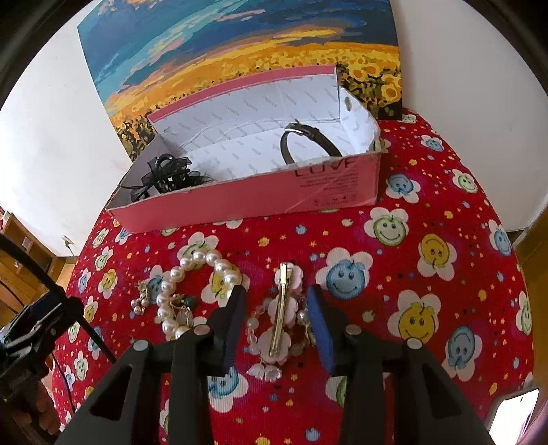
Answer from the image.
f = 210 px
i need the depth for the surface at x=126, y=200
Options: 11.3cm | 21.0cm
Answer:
21.0cm
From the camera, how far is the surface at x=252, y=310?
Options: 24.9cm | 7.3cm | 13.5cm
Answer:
13.5cm
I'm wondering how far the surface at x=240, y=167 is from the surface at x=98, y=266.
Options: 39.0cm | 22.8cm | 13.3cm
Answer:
22.8cm
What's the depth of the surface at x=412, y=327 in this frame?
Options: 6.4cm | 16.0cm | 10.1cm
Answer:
10.1cm
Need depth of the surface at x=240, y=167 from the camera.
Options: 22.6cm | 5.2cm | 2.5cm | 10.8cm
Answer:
22.6cm
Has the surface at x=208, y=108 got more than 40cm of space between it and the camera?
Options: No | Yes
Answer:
No
